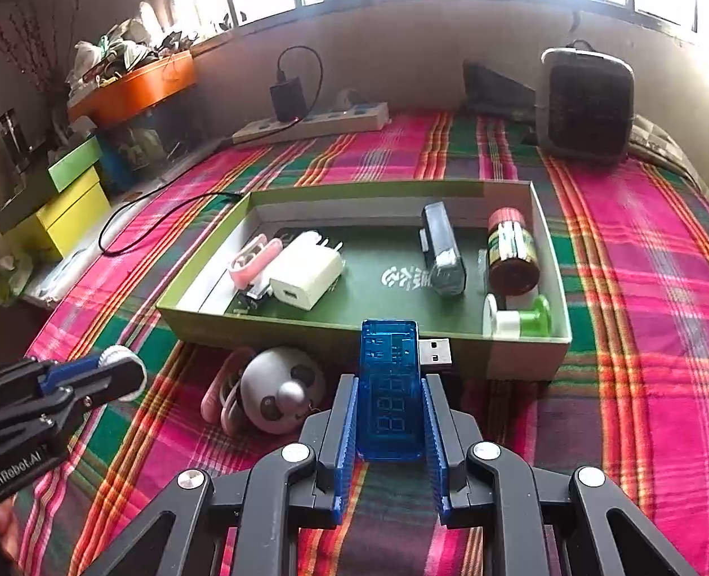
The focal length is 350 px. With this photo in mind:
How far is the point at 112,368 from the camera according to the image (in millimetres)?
139

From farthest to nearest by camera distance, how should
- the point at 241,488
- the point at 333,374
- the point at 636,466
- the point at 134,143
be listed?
the point at 134,143, the point at 333,374, the point at 636,466, the point at 241,488

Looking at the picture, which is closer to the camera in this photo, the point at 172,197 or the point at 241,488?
the point at 241,488

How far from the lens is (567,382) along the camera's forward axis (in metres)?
0.150

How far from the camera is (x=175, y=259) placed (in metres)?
0.313

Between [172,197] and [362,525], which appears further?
[172,197]

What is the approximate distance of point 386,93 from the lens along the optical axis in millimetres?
516

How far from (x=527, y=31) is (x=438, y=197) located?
0.387 metres

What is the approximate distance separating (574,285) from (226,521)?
0.225m

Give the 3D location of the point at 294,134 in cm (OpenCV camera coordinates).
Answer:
(-9.7, -23.8, 49.8)

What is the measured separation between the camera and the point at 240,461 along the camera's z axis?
156mm

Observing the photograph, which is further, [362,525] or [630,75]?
[630,75]

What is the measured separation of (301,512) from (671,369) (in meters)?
0.207

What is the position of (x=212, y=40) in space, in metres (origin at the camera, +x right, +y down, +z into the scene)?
(-0.296, -0.491, 0.518)

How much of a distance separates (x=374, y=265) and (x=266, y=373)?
0.371 ft

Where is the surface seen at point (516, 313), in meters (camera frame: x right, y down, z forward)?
(0.079, 0.012, 0.157)

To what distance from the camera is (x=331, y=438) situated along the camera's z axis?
8.4cm

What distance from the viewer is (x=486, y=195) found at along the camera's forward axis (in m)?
0.241

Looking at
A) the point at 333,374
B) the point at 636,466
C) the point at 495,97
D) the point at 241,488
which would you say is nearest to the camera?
the point at 241,488

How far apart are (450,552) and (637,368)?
14.1 cm

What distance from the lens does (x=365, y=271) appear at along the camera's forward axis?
23.9 centimetres

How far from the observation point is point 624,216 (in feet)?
0.780

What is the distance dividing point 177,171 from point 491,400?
0.618 m
